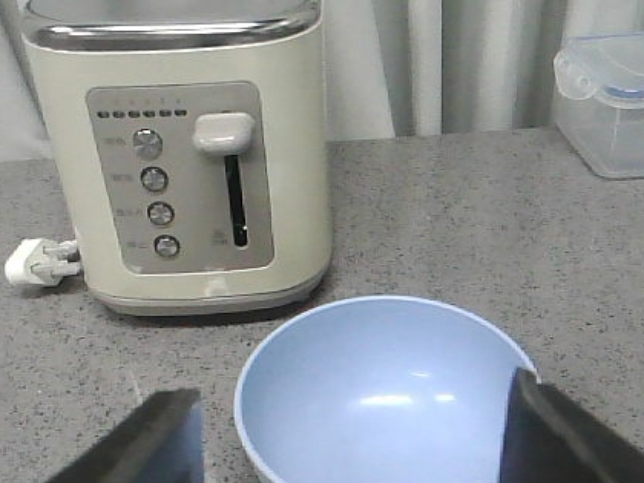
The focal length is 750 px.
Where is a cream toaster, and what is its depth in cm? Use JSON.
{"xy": [174, 42], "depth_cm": 35.1}
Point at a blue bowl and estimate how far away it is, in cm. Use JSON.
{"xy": [371, 400], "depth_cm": 38.3}
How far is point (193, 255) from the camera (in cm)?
41.6
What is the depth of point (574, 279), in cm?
48.1
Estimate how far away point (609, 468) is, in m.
0.087
